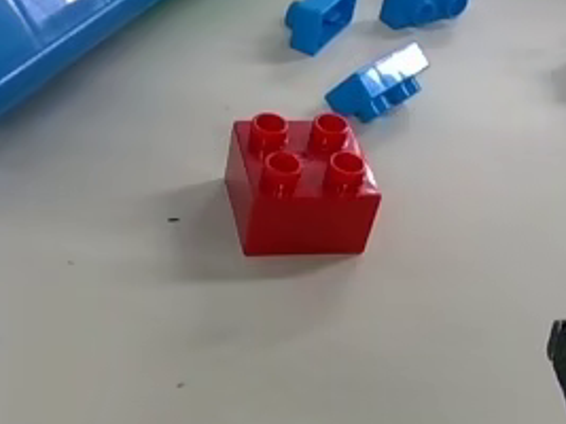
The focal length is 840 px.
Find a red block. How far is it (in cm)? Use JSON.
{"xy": [304, 191], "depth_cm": 19.9}
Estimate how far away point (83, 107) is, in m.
0.242
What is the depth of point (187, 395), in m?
0.177
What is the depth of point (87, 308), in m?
0.190
